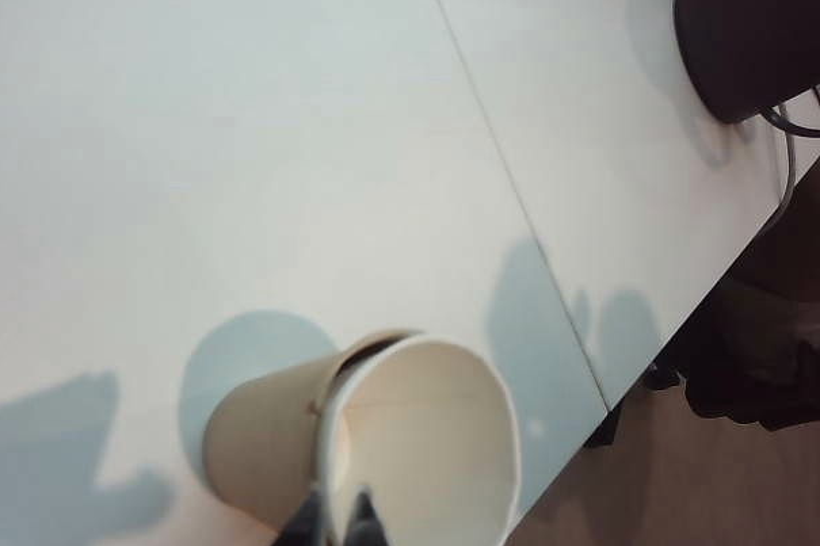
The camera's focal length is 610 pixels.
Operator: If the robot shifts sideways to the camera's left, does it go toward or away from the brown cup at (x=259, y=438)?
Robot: toward
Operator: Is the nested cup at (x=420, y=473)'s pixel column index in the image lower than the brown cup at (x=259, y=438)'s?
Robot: no
